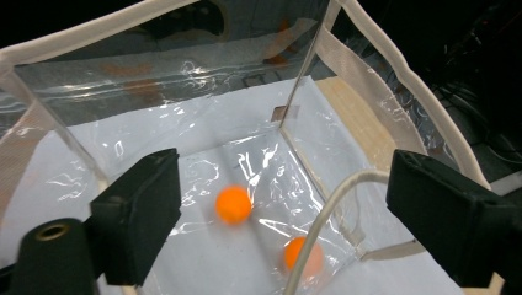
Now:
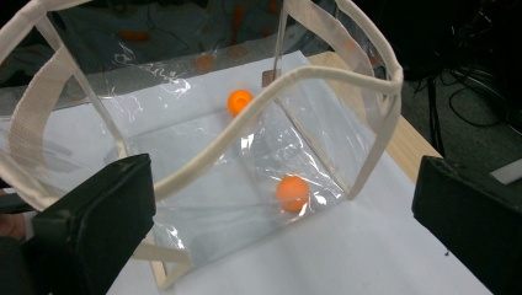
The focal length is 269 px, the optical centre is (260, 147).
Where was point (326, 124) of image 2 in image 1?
[337, 167]
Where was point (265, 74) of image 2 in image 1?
[277, 109]
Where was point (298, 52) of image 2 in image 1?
[309, 78]
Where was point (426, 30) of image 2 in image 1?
[421, 46]
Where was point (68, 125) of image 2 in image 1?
[37, 156]
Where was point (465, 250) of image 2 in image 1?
on the gripper
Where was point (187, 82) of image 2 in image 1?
[184, 108]
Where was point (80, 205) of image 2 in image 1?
on the gripper
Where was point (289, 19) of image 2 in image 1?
[316, 58]
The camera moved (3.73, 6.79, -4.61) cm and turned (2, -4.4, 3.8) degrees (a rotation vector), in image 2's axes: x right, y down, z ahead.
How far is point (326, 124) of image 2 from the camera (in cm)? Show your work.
In image 1: (337, 167)
Lens distortion: small
With the camera's turn undone = (337, 167) rotated by (-2, 4.4, -3.8) degrees = (362, 171)
Shift in y = 171 - 124 = 47 px
Pixels from centre = 171 - 147 = 24 px
Depth = (focal length * move down - pixels from centre * move ahead) / shift = (269 * 6.79 - 24 * (-4.61)) / 47 = (1826.51 - (-110.64)) / 47 = 1937.15 / 47 = 41.2 cm
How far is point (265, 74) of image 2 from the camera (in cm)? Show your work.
In image 1: (277, 109)
Lens distortion: small
With the camera's turn undone = (277, 109) rotated by (-2, 4.4, -3.8) degrees = (295, 117)
Shift in y = 117 - 74 = 43 px
Pixels from centre = 117 - 147 = -30 px
Depth = (focal length * move down - pixels from centre * move ahead) / shift = (269 * 6.79 - (-30) * (-4.61)) / 43 = (1826.51 - 138.3) / 43 = 1688.21 / 43 = 39.3 cm
